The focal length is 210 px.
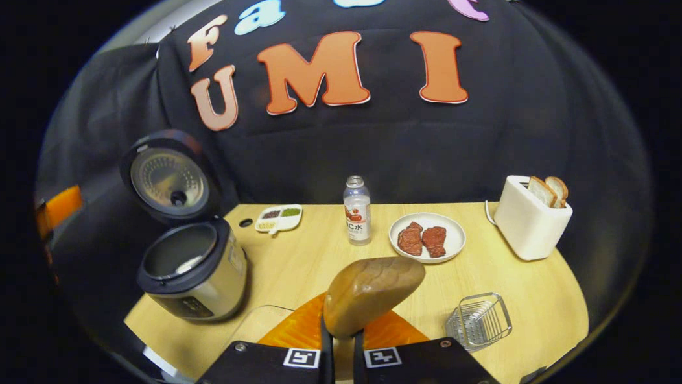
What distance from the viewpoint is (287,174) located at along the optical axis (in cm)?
76.5

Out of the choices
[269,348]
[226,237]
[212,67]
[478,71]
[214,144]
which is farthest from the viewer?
[214,144]

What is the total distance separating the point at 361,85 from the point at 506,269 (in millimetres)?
685

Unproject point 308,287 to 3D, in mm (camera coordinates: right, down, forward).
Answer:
(-68, 229, 398)

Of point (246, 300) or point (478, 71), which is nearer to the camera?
point (246, 300)

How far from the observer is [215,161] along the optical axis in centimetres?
78.6

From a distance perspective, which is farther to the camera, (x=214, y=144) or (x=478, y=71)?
(x=214, y=144)

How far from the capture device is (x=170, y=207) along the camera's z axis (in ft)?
1.16

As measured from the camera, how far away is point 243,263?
38.5 cm

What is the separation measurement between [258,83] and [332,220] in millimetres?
591

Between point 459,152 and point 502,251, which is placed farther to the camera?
point 459,152

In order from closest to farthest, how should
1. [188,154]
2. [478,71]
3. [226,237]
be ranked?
[188,154], [226,237], [478,71]

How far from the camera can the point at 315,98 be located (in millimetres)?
602

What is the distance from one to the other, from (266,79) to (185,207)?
52.6cm

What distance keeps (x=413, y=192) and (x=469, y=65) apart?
1.806ft

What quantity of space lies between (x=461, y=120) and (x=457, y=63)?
21.9cm

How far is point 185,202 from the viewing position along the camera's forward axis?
36.1 centimetres

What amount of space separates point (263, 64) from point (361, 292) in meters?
0.77

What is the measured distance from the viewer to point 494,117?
51.1cm

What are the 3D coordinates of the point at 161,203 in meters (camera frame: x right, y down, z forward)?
(-0.406, 0.022, 0.338)

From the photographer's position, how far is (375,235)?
54.8 centimetres

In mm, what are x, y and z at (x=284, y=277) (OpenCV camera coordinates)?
(-130, 222, 431)

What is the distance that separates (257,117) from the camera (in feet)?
2.17
